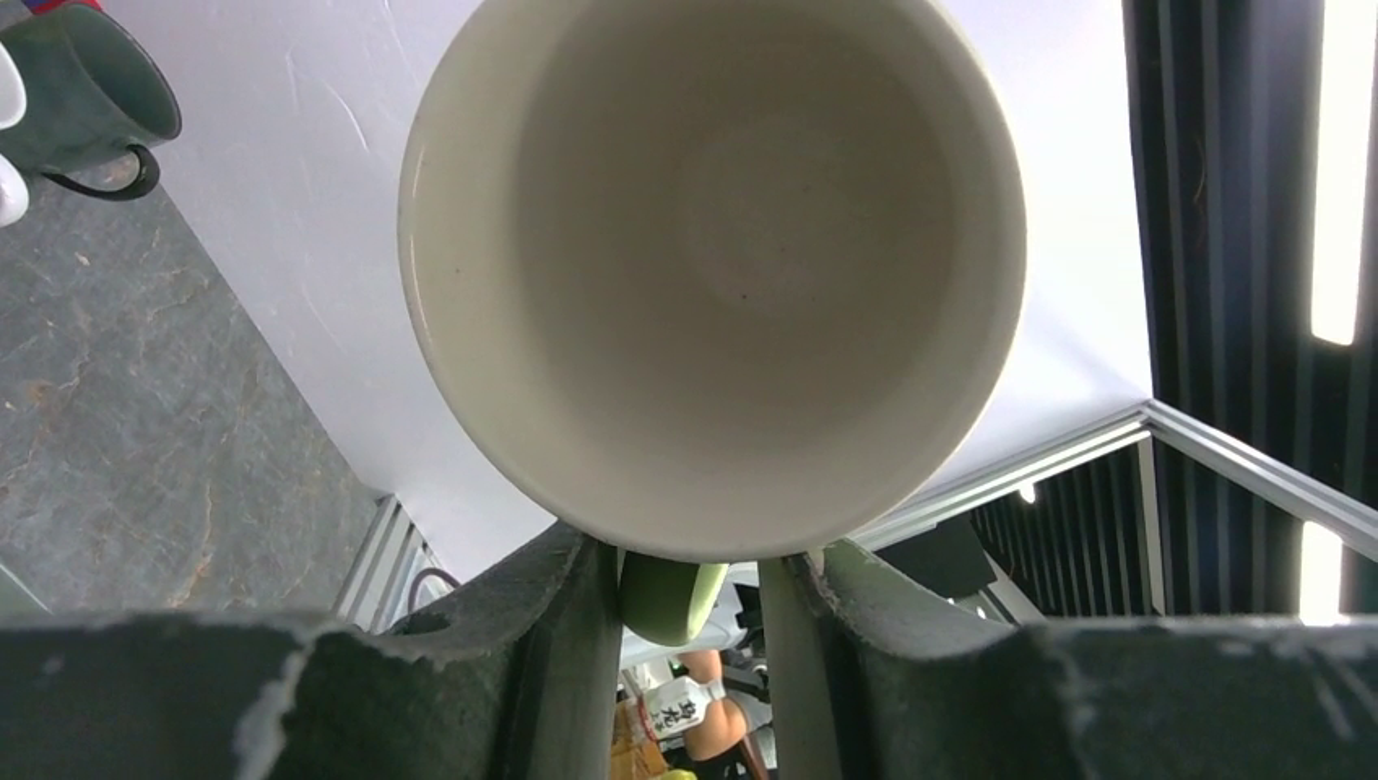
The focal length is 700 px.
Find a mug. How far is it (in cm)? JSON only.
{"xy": [710, 226], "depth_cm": 12.5}
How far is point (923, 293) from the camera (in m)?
0.106
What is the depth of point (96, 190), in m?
0.480
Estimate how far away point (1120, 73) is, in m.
0.721
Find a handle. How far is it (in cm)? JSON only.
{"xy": [145, 179], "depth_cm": 47.1}
